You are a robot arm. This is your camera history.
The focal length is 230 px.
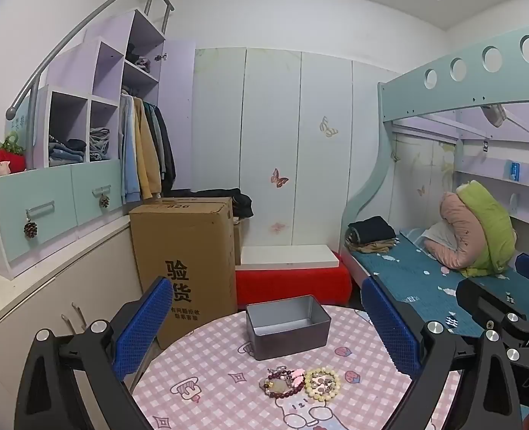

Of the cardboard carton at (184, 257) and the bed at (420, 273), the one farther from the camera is the bed.
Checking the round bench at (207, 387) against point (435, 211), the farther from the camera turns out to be point (435, 211).
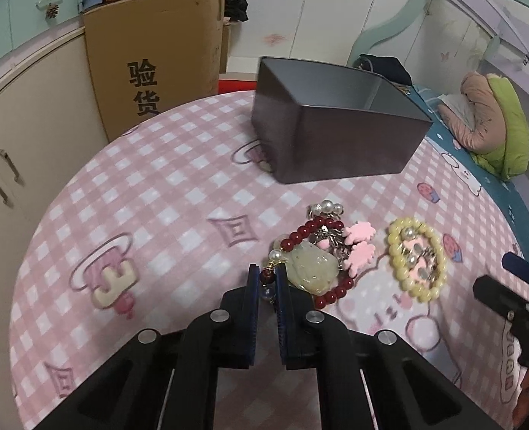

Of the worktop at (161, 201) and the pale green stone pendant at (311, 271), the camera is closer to the pale green stone pendant.
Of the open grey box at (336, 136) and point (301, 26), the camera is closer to the open grey box at (336, 136).
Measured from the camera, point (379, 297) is 0.135 meters away.
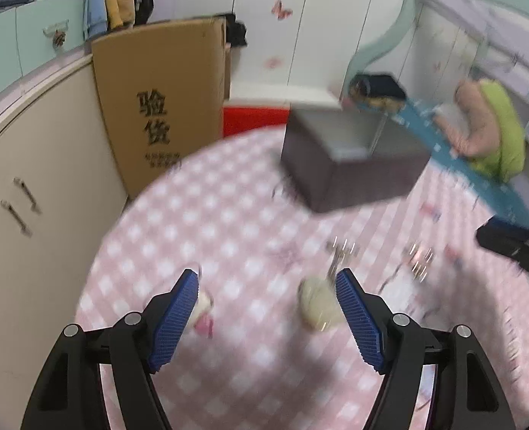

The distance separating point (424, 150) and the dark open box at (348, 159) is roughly 0.118 meters.
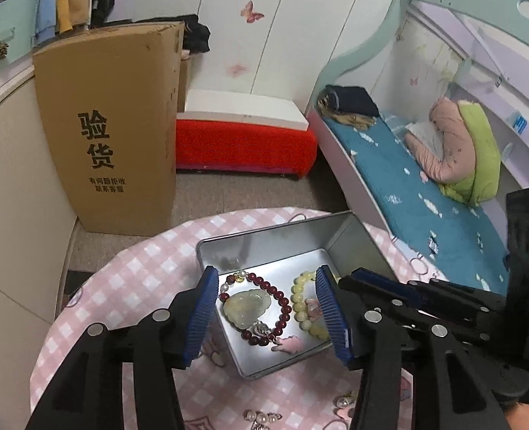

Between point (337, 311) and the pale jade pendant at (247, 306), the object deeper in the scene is the pale jade pendant at (247, 306).
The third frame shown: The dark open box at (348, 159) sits 0.170 meters from the camera.
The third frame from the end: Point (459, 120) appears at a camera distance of 0.968 meters.
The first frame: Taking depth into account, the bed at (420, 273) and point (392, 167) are 0.876 meters apart.
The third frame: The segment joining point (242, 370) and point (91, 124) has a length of 0.886 meters.
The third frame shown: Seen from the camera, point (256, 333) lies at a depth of 0.146 meters.
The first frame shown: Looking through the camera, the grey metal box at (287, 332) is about 0.364 meters away.
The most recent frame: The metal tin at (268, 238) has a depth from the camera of 0.184 meters.
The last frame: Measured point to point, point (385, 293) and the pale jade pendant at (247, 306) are 0.111 meters apart.
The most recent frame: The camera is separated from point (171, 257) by 0.209 meters.
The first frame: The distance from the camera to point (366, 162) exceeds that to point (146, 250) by 0.654 meters.
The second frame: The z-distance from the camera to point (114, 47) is 0.491 meters.
